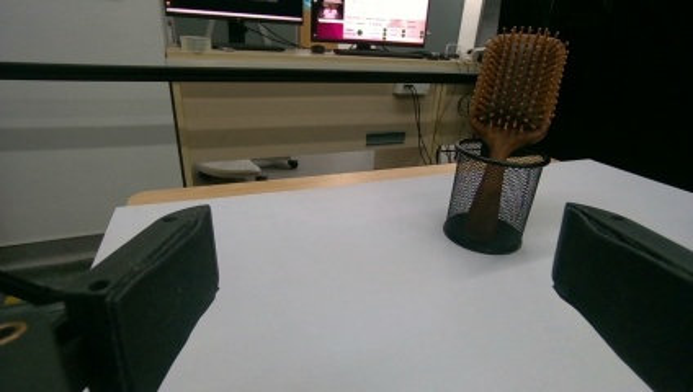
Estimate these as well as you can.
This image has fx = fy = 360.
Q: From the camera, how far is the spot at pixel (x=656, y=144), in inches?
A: approximately 36 in
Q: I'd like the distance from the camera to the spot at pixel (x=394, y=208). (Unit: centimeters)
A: approximately 44 cm
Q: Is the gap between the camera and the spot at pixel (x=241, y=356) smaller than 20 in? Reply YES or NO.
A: YES
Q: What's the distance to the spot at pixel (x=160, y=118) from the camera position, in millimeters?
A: approximately 1285 mm
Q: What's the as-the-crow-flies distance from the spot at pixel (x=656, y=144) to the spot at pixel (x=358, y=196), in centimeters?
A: approximately 92 cm
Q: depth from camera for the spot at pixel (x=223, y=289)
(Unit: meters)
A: approximately 0.28 m
